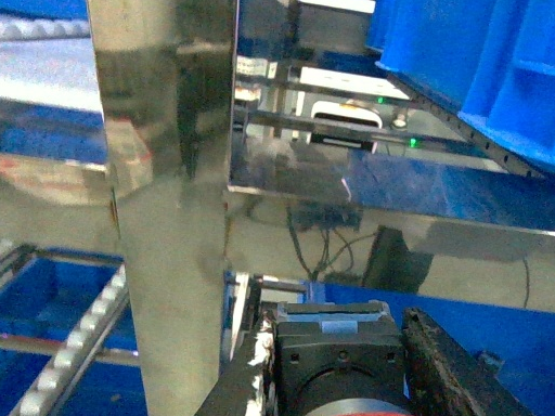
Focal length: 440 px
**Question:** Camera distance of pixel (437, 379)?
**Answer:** ~75mm.

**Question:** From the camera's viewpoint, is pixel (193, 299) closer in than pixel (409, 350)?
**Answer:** No.

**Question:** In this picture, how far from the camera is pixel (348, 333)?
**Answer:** ~89mm.

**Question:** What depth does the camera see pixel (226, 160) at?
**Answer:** ~147mm.

